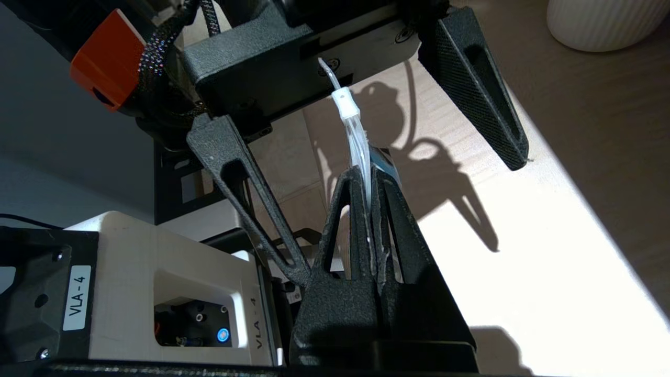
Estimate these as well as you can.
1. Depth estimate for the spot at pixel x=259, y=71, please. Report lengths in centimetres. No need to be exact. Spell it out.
Thirteen centimetres
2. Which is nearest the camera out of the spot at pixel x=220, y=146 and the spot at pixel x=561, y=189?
The spot at pixel x=220, y=146
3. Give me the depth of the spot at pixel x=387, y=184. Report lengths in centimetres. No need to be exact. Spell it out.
Eleven centimetres
